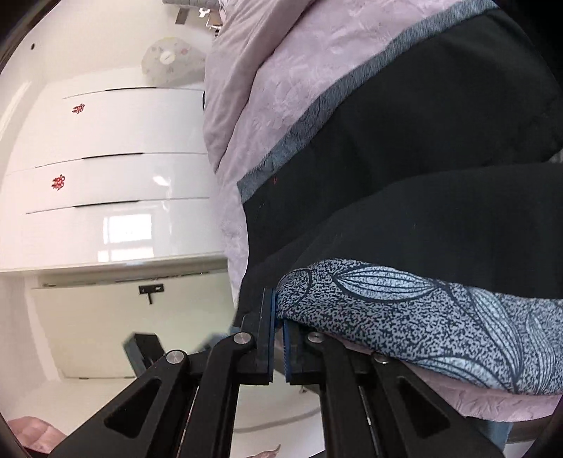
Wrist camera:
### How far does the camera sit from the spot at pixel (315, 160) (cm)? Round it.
25 cm

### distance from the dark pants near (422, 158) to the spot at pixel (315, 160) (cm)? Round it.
14 cm

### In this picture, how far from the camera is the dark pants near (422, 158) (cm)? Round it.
13 cm

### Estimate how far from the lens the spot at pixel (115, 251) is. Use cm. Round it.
114 cm

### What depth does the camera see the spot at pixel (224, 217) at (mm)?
566 mm

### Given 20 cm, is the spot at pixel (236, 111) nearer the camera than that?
no

